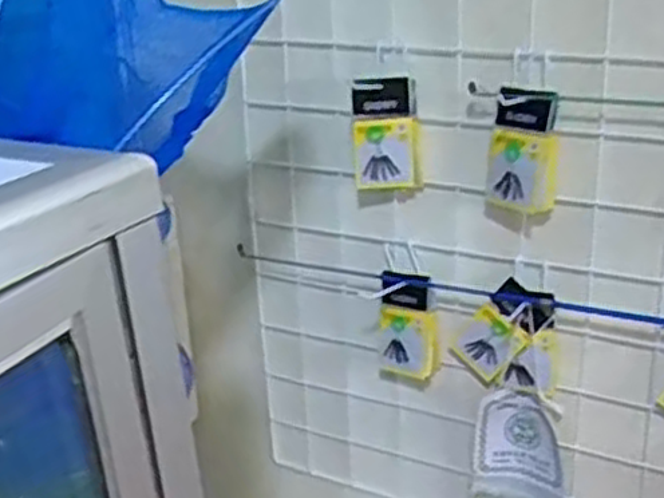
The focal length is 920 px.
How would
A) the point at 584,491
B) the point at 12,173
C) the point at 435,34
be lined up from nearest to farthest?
the point at 12,173 → the point at 435,34 → the point at 584,491

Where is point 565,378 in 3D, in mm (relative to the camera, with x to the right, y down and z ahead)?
(201, 111, 791)

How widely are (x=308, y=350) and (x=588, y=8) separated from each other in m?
0.427

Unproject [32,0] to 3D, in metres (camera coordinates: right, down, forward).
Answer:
(-0.185, -0.153, 0.568)

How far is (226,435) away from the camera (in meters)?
1.012

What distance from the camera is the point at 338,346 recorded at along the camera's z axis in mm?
903

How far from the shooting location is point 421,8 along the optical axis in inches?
29.14

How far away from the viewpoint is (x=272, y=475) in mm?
1007

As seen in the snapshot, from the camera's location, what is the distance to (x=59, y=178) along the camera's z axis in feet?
1.304

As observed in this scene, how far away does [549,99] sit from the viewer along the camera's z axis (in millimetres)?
695

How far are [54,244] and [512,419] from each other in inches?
21.88

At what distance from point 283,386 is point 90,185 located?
58.8 cm

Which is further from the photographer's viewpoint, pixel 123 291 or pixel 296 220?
pixel 296 220

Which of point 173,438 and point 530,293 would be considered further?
point 530,293

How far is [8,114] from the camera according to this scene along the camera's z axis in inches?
21.99

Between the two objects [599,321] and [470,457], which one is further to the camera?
[470,457]

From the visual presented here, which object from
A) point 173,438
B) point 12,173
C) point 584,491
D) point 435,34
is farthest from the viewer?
point 584,491

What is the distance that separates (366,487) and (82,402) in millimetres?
603

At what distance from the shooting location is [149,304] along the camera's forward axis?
0.427 metres

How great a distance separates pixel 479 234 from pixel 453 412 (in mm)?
179

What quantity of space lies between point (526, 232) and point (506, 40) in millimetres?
158

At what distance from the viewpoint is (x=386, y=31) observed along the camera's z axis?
76.1 centimetres

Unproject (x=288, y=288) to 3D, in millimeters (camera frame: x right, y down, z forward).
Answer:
(-43, 39, 905)
